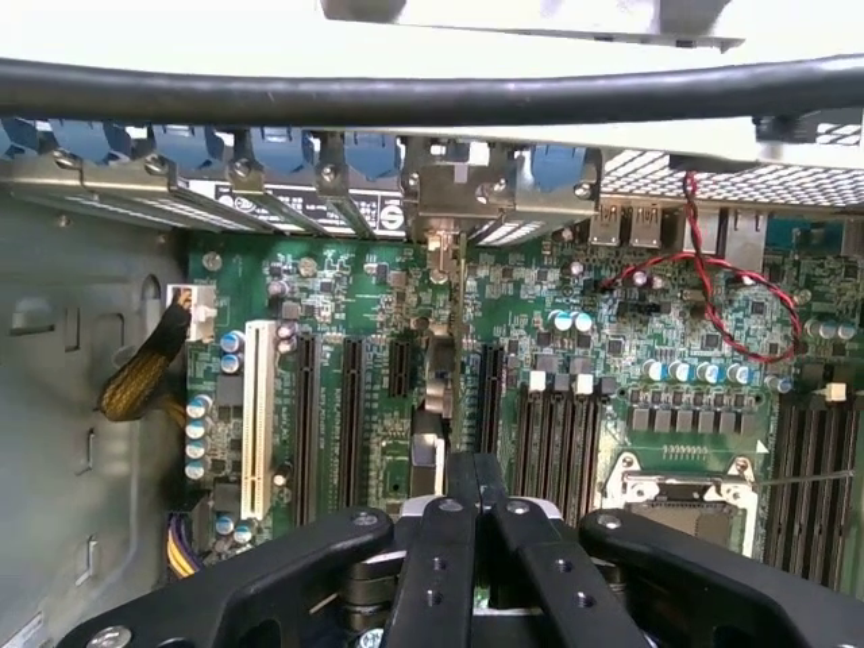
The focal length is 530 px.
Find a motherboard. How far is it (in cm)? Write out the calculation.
Location: (353, 365)
Edges: (188, 391), (852, 404)
Apparent size = sqrt((852 - 188)^2 + (404 - 391)^2) = 664 px
Actual size ≈ 30.5 cm
Distance = focal length * actual size / apparent size = 530 * 30.5 / 664 = 24.3 cm
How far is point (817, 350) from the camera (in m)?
0.248
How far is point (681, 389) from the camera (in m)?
0.247
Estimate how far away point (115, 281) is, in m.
0.191
